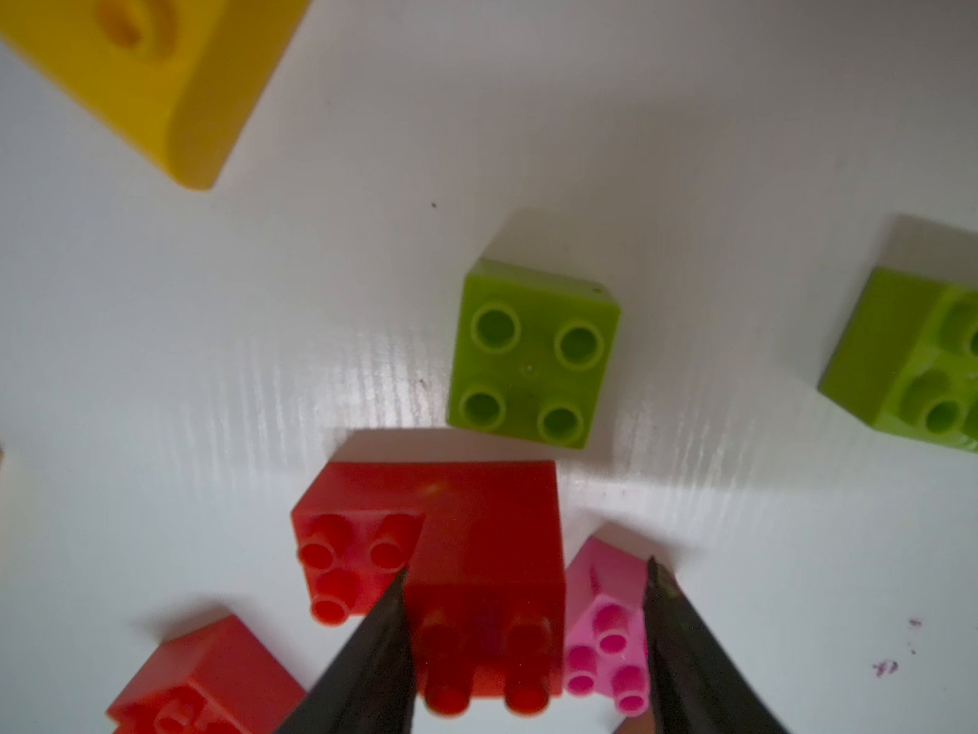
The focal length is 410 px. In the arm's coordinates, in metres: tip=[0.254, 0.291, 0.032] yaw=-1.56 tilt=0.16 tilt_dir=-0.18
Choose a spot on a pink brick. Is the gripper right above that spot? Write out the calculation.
Pink brick: pixel (604, 574)
Spot straight below the gripper: (532, 594)
Offset right in the image ≈ 0.020 m
Offset up in the image ≈ -0.008 m (measured in the arm's xy plane; from this camera angle, the point appears above the landing spot)
Image right, in the arm's axes = (cos(yaw), sin(yaw)) = (cos(-1.56), sin(-1.56)) = (0.011, -1.000)
Image up, in the arm's axes = (-sin(yaw), cos(yaw)) = (1.000, 0.011)
Move = offset right × image right + offset up × image up = 0.020 × (0.011, -1.000) + (-0.008) × (1.000, 0.011) = (-0.008, -0.020) m
Target = tip + move = (0.254, 0.291) + (-0.008, -0.020) = (0.246, 0.271) m
Length of the move = √((-0.008)² + (-0.020)²) = 0.022 m
Lined up (within 0.02 m)? 0.022 ≥ 0.02, so no
